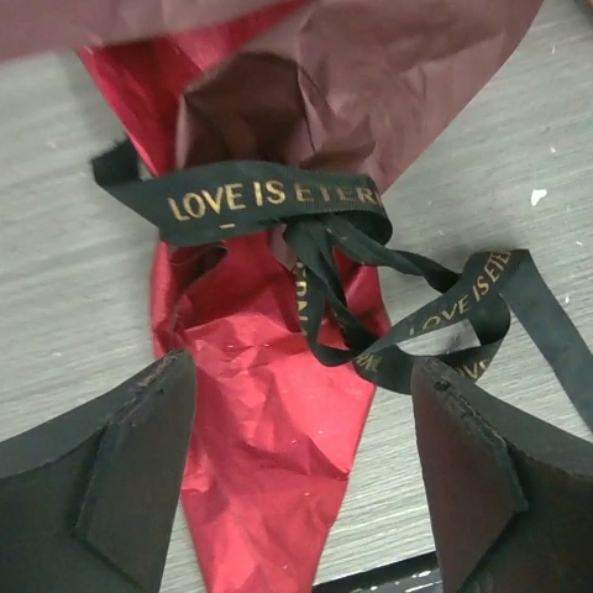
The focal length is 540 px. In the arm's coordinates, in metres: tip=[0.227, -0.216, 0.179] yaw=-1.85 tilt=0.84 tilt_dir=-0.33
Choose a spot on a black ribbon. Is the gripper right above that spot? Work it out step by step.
Black ribbon: pixel (231, 198)
Where the gripper would land: (292, 331)
Gap right in the picture ≈ -0.024 m
Gap up in the picture ≈ 0.055 m
Picture right, in the arm's axes = (cos(yaw), sin(yaw)) = (cos(-1.85), sin(-1.85)) = (-0.276, -0.961)
Picture up, in the arm's axes = (-sin(yaw), cos(yaw)) = (0.961, -0.276)
Move = gap right · picture right + gap up · picture up = -0.024 · (-0.276, -0.961) + 0.055 · (0.961, -0.276) = (0.059, 0.008) m
Target = tip + move = (0.227, -0.216) + (0.059, 0.008) = (0.286, -0.208) m
Distance to move = √(0.059² + 0.008²) = 0.060 m
Lined up (within 0.02 m)? 0.060 ≥ 0.02, so no
